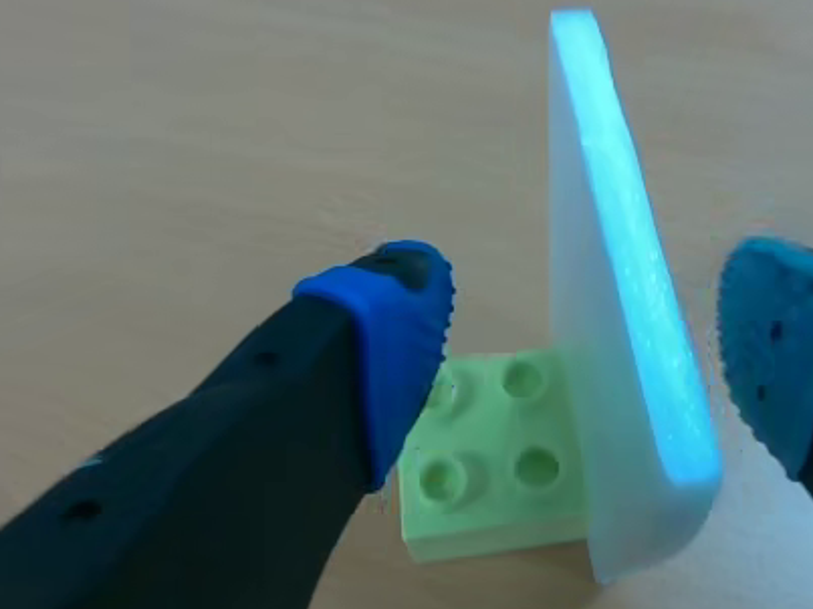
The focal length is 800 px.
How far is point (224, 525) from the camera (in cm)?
8.1
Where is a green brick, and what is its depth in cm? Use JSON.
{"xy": [487, 472], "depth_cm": 15.6}
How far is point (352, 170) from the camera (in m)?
0.217
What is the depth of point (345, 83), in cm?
23.5
